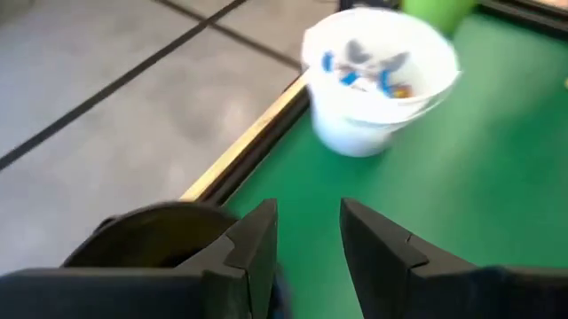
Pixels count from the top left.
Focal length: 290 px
Query: Is the black bucket at pixel [146, 234] further back in the scene than the point at [453, 207]?
Result: No.
Query: Is the point at [83, 171] further back in the scene than the point at [440, 86]?
Result: Yes.
Query: how far is the black bucket at pixel [146, 234] from the point at [476, 166] in real life
Give it in centimetres. Number only.
Result: 37.2
